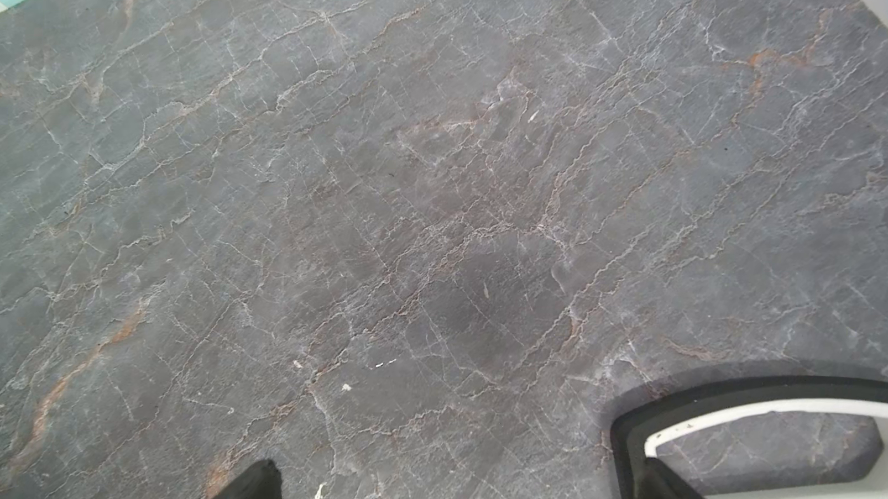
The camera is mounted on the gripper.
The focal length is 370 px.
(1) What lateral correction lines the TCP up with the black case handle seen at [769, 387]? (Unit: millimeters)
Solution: Right 135 mm.
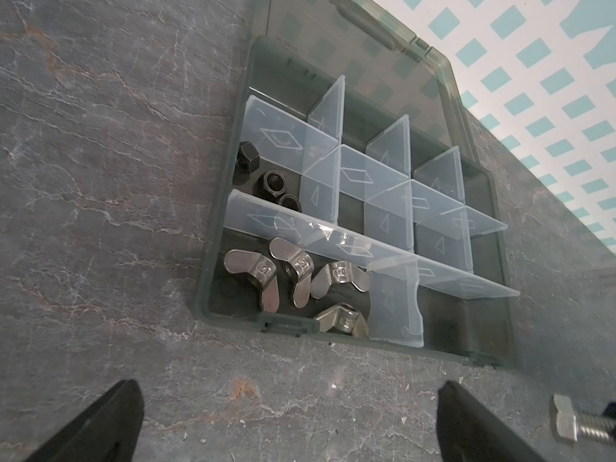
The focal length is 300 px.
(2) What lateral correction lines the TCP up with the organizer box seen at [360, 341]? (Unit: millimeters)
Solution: Right 51 mm.
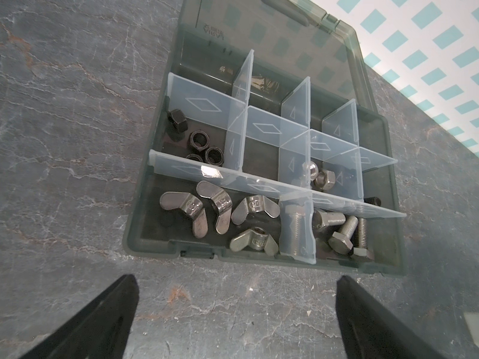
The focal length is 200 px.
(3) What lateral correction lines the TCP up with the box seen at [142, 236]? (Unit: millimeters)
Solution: Left 80 mm.
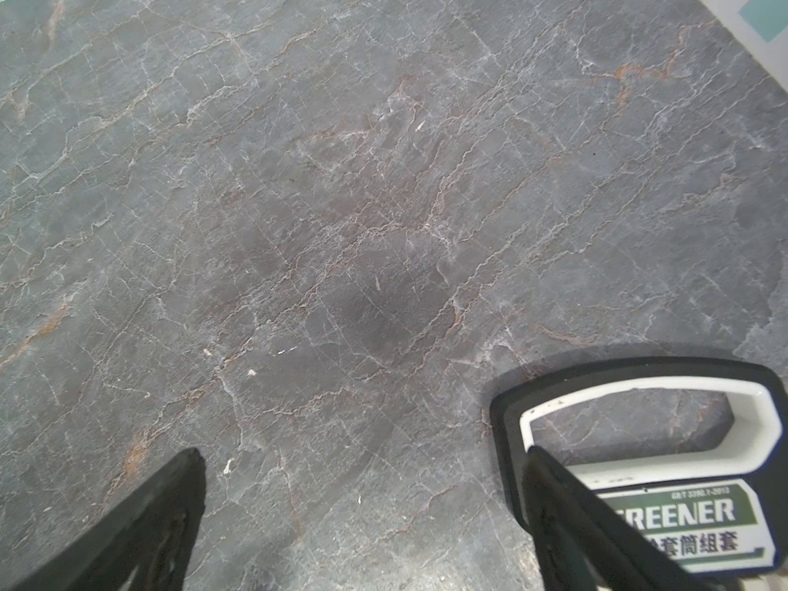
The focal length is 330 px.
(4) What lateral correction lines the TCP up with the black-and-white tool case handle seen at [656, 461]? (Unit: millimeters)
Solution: Right 137 mm.
